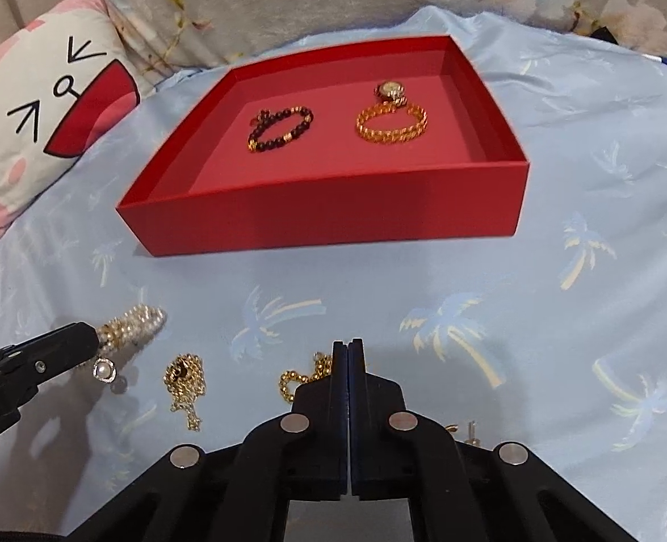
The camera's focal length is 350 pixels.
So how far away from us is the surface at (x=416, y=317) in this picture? 0.160 meters
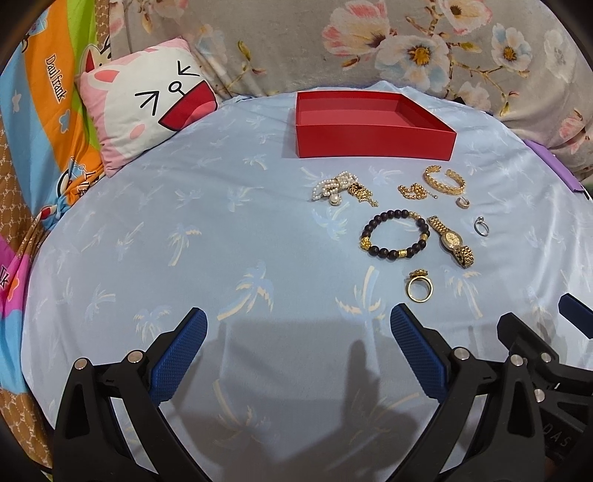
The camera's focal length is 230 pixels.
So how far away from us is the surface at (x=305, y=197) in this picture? 0.237 meters
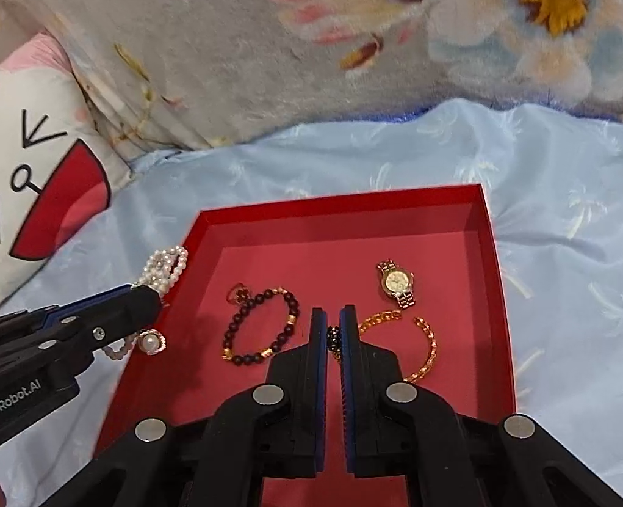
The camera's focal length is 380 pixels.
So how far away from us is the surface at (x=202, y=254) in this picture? 0.331 meters
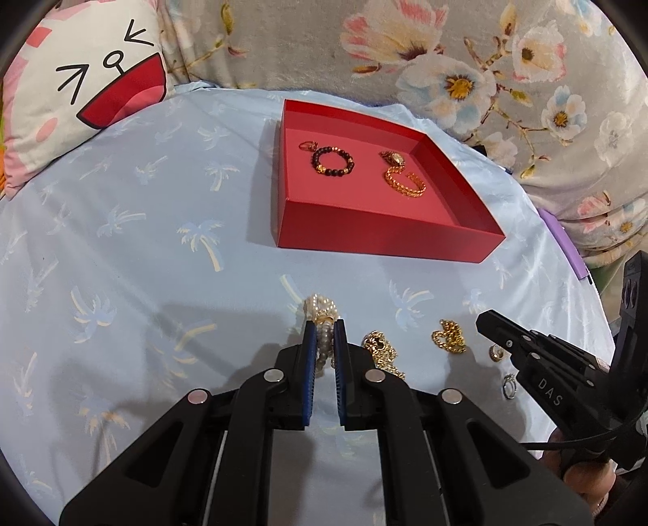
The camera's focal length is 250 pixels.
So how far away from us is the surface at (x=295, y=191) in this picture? 0.242 meters
